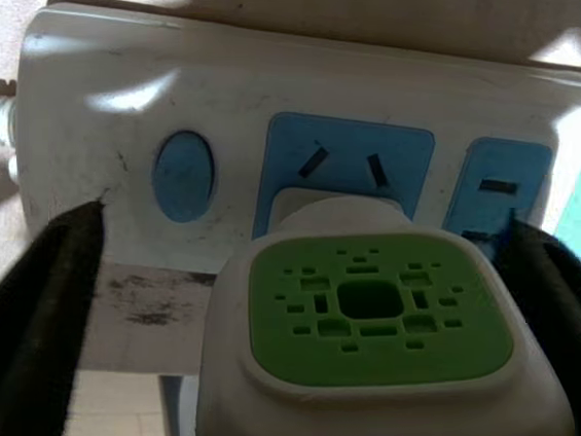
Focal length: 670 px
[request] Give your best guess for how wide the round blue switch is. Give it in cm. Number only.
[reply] 1.3
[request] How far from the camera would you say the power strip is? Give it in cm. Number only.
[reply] 13.7
